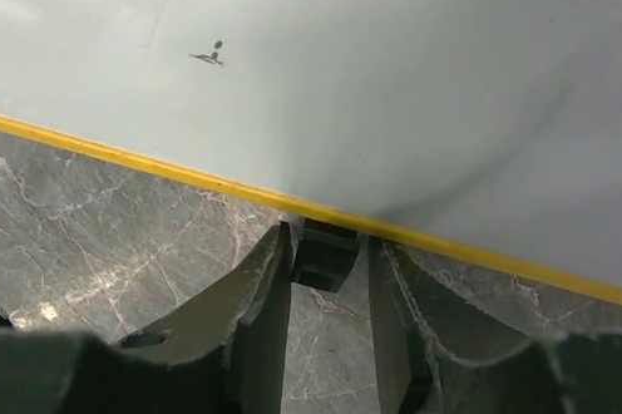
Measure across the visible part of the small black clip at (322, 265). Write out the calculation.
Actual span ≈ 1.8 cm
Edges: (316, 289), (334, 226)
Span in the image = √((334 − 316)² + (289 − 226)²) = 66 px
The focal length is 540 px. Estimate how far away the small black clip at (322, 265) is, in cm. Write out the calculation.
Depth = focal length × actual span / span in the image = 540 × 1.8 / 66 = 14.7 cm
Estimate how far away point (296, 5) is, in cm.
12.7
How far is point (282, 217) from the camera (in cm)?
15.6
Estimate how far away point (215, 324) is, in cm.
8.1
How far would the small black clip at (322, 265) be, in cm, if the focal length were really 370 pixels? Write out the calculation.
Depth = focal length × actual span / span in the image = 370 × 1.8 / 66 = 10.1 cm
